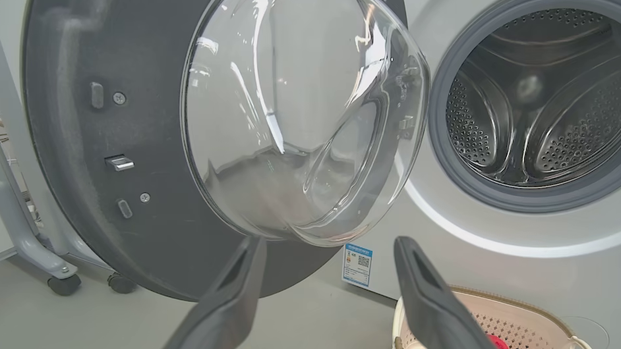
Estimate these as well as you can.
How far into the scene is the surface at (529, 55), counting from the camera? 510 mm.
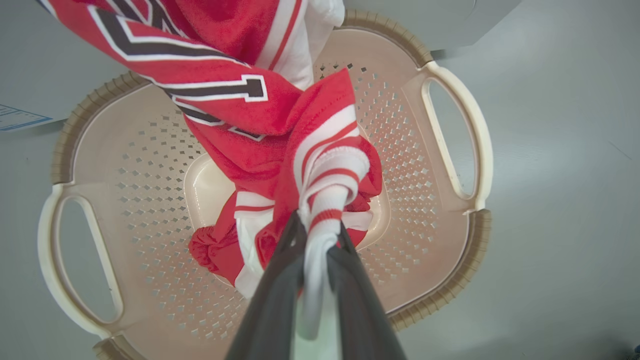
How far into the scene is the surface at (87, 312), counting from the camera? 152 mm.
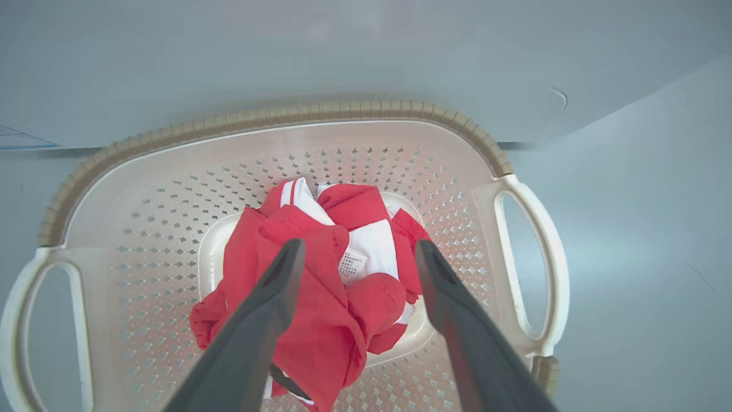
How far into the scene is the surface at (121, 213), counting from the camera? 186 mm.
